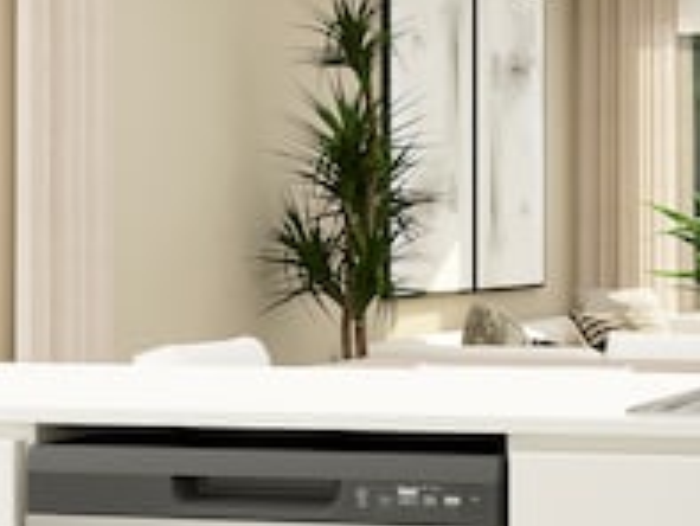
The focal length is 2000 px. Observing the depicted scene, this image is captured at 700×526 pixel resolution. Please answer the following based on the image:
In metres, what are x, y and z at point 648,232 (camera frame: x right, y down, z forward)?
(1.53, -0.15, 10.24)

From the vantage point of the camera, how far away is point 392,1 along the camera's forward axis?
316 inches

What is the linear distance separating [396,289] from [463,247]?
99 cm

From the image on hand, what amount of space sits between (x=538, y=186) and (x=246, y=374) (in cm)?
686

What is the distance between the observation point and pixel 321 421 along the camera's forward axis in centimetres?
251

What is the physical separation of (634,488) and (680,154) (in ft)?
26.5

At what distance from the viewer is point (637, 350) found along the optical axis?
18.4 ft

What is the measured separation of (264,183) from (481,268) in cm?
220

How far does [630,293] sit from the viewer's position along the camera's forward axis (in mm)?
9768

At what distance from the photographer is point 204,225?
6.61m

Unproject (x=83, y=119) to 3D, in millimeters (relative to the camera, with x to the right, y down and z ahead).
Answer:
(-731, -401, 5736)

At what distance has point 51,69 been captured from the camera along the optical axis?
18.5 feet

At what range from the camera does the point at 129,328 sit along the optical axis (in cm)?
620

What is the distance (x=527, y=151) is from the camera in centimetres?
966

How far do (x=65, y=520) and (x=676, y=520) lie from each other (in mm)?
792

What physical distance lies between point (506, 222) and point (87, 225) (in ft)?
12.7

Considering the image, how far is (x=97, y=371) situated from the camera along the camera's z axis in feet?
10.7

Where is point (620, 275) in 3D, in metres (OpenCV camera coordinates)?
(1.39, 0.07, 10.32)
